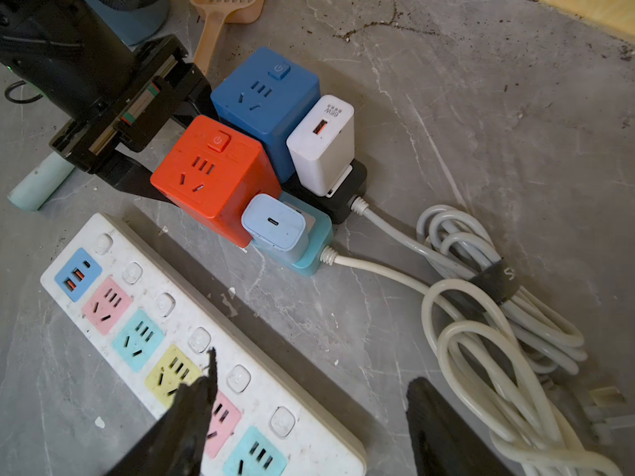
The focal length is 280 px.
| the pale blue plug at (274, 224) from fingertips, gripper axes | left 2.0 centimeters; up 1.1 centimeters; forward 10.2 centimeters |
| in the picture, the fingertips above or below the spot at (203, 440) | above |
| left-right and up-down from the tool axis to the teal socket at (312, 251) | right 0.6 centimeters; down 2.0 centimeters |
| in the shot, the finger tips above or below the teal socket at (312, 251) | below |
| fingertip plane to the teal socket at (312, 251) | 12.6 centimeters |
